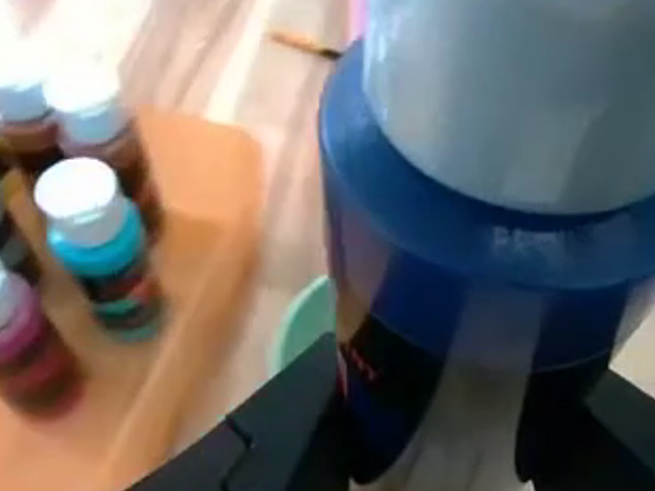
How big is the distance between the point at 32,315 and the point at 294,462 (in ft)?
0.726

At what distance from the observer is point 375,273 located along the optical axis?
0.061 meters

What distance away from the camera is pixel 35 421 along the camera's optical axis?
0.311 metres

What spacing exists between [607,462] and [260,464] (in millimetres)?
37

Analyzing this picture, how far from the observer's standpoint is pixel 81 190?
0.257 metres

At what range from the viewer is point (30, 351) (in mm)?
266

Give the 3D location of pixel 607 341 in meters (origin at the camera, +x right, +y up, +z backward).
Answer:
(0.026, -0.009, -0.063)

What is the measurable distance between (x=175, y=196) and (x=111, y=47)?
132 millimetres

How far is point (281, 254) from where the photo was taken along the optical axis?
1.192ft

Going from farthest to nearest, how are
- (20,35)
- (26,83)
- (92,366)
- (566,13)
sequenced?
1. (20,35)
2. (92,366)
3. (26,83)
4. (566,13)

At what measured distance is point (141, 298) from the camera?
307 millimetres

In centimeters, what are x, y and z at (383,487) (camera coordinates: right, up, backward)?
(0.8, -3.4, -9.5)

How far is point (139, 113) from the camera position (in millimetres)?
327

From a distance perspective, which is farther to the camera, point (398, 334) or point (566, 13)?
point (398, 334)

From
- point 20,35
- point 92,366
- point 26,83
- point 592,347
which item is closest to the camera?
point 592,347

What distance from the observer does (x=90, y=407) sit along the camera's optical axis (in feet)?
1.036

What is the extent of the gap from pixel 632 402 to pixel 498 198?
39 millimetres

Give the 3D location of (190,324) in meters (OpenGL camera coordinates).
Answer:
(-0.061, -0.036, -0.314)

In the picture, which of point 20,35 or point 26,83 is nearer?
point 26,83

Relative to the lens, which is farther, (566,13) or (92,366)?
(92,366)

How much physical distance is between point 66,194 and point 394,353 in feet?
0.705

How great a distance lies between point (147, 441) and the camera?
30.8cm

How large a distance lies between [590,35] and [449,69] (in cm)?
1.0
